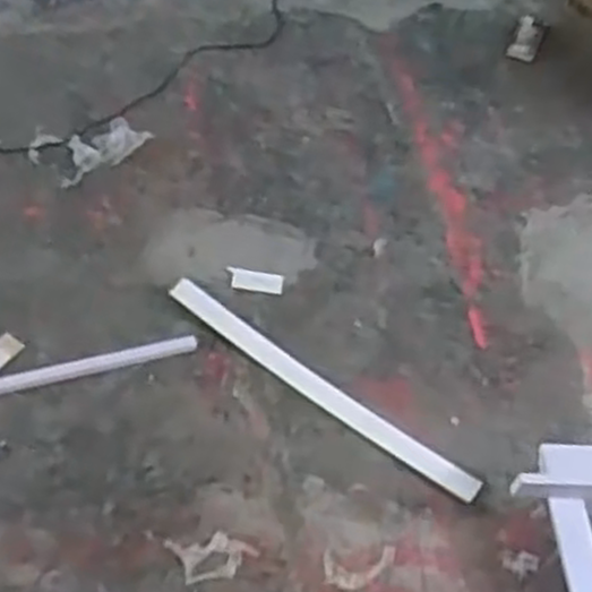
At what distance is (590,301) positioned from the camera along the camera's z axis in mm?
2211

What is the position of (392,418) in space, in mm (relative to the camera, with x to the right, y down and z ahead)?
(206, 262, 1889)

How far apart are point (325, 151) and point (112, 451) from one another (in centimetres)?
109.7

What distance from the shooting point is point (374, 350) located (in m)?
2.01

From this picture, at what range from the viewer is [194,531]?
1674 mm

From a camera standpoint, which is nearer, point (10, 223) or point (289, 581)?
point (289, 581)

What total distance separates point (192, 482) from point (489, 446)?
2.049ft

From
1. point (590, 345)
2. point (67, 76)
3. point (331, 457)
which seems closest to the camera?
point (331, 457)

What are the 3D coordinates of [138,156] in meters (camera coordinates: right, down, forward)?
(-0.443, -0.392, 2.445)

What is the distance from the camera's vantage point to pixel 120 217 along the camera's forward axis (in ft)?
7.40

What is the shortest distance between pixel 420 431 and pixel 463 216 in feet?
2.22

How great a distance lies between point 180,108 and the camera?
2.58 metres

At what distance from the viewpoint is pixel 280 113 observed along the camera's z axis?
2.56m

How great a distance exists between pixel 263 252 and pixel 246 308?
0.689 ft

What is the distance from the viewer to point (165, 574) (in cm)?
162.1

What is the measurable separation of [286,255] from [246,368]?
1.420 ft

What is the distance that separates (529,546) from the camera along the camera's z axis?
5.676ft

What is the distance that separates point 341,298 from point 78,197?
74.6cm

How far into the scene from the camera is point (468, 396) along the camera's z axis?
1.95 m

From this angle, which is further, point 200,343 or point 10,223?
point 10,223

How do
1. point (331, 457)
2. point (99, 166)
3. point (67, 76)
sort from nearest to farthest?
point (331, 457) → point (99, 166) → point (67, 76)

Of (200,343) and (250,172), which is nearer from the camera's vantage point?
(200,343)

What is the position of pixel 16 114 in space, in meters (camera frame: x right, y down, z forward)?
(-0.788, -0.511, 2.428)
